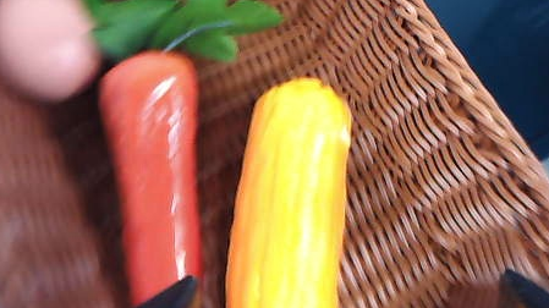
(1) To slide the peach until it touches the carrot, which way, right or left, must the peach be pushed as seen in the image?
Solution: right
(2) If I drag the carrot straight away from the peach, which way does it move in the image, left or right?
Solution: right
